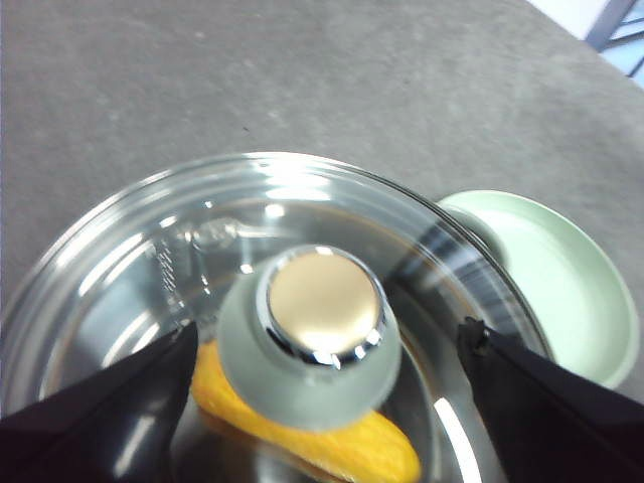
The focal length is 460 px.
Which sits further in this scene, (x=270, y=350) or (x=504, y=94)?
(x=504, y=94)

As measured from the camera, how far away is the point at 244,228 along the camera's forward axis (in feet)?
0.860

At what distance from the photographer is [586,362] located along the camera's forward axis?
382mm

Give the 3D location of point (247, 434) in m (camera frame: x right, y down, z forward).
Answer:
(-0.044, 0.103, 0.245)

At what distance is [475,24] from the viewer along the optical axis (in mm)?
709

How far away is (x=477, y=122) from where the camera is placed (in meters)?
0.563

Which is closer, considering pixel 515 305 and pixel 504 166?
pixel 515 305

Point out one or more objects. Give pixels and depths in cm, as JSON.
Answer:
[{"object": "lid knob", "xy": [322, 322], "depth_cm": 15.1}]

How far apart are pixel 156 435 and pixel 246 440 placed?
0.158 metres

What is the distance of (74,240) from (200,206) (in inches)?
2.46

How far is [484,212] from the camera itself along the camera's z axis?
0.460m

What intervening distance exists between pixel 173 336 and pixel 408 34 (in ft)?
2.097

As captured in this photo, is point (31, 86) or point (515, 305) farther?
point (31, 86)

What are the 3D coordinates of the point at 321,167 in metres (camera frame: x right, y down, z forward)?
(-0.005, -0.044, 0.270)

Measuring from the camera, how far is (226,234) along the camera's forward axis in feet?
0.847

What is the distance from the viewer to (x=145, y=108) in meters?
0.458

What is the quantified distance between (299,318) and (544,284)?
35.3 centimetres

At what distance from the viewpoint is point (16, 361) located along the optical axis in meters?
0.183
